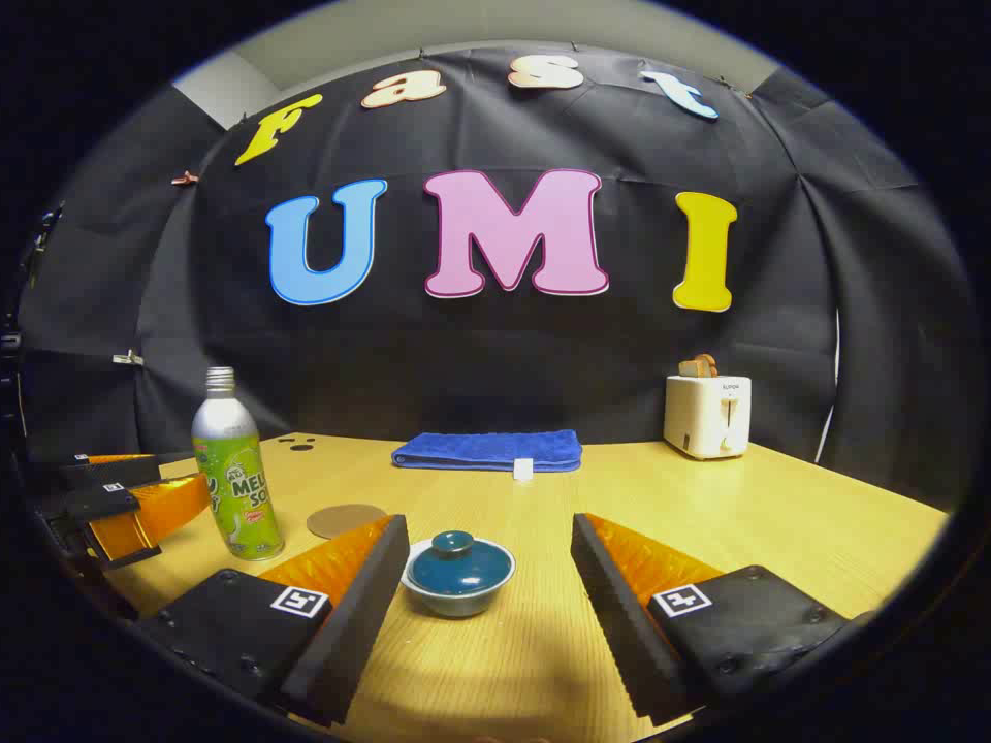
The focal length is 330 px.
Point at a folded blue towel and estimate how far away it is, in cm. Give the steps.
Location: (488, 451)
Opposite edges: (396, 450), (580, 450)
Apparent size = 580 - 396 = 184 px
Actual size ≈ 36.2 cm
Distance from the camera = focal length * actual size / apparent size = 330 * 36.2 / 184 = 64.9 cm
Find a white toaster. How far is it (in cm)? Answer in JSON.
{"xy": [707, 415], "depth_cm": 50.6}
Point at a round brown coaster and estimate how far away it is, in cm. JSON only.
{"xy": [346, 519], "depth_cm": 34.6}
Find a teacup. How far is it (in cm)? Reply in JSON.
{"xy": [458, 573], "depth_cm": 16.3}
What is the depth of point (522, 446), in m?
0.657
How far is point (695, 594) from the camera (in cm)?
5.9
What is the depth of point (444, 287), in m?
0.670
